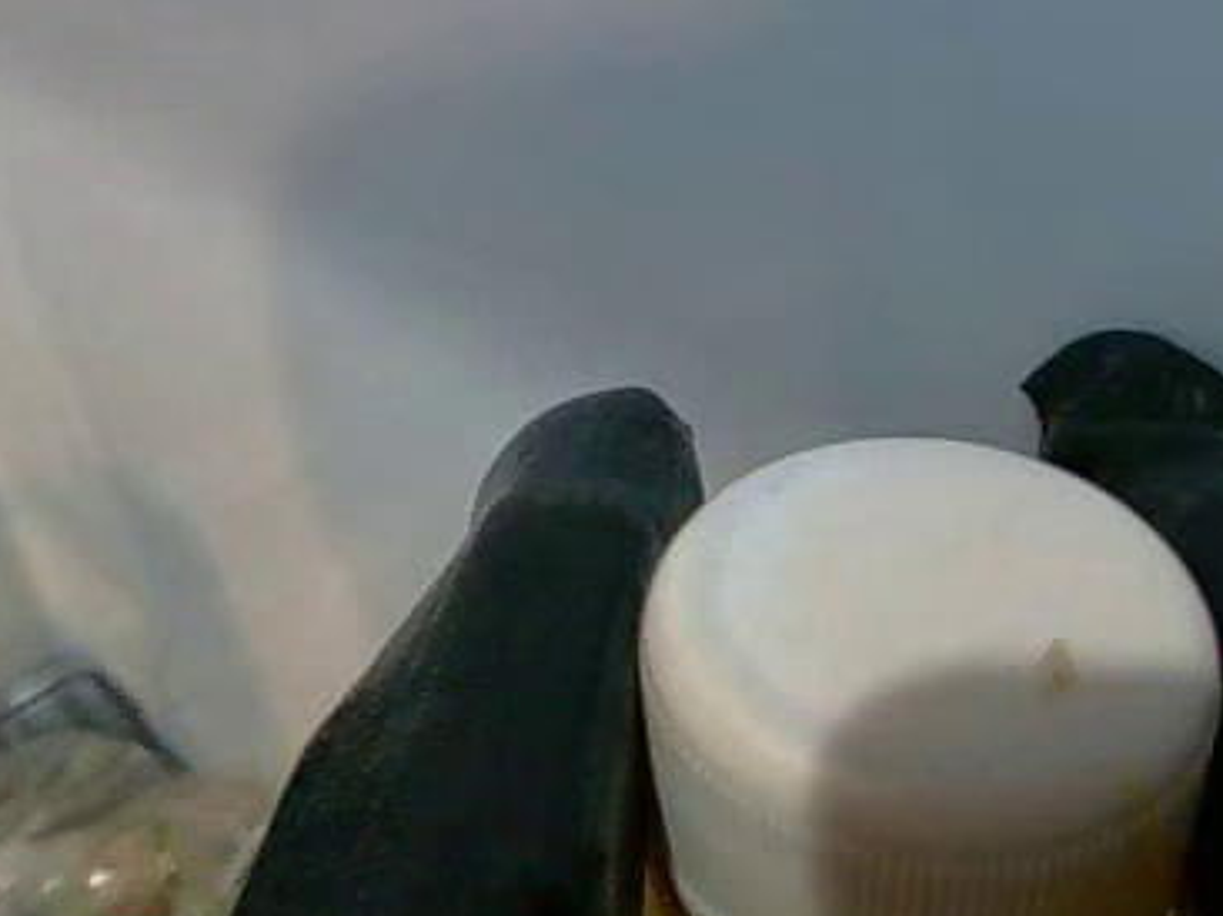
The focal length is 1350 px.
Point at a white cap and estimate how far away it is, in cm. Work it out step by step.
Pixel: (930, 663)
Edges: (653, 750), (1207, 750)
Size in the image = 1207 − 653 = 554 px
True size ≈ 2.5 cm
Distance from the camera = focal length × true size / size in the image = 1350 × 2.5 / 554 = 6.1 cm
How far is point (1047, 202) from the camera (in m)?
0.09
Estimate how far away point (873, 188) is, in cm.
9.9
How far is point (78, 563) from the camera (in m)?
0.29
